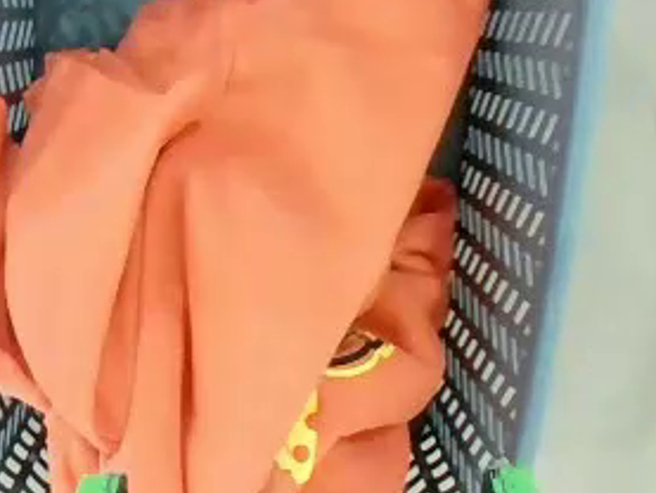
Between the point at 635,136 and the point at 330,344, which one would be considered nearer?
the point at 330,344

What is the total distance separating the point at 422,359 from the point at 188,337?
11.9 centimetres

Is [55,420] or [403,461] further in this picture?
[403,461]

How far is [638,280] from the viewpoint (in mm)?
435

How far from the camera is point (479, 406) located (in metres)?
0.347

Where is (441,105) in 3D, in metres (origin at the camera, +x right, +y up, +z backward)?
(0.041, 0.051, -0.305)

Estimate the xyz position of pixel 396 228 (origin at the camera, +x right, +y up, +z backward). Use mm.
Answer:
(23, 6, -282)

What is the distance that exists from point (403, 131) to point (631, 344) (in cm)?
22.7

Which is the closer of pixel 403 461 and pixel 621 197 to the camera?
pixel 403 461

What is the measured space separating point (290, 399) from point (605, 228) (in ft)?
0.777

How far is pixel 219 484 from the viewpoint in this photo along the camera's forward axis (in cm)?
24.3

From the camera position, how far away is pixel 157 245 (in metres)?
0.259

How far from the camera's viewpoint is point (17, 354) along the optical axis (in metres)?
0.264

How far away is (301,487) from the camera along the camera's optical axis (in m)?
0.300

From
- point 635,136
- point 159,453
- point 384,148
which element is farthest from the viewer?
point 635,136

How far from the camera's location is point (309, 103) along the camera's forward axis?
293 millimetres

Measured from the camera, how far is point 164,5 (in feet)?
1.132

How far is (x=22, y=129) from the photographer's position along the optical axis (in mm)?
346

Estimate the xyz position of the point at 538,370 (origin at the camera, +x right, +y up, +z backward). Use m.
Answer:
(0.076, -0.045, -0.300)

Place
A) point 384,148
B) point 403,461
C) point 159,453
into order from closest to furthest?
point 159,453, point 384,148, point 403,461

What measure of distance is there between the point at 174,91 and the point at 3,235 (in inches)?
3.21

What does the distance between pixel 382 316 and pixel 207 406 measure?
11.2 centimetres

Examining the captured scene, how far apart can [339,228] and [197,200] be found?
4.6 centimetres
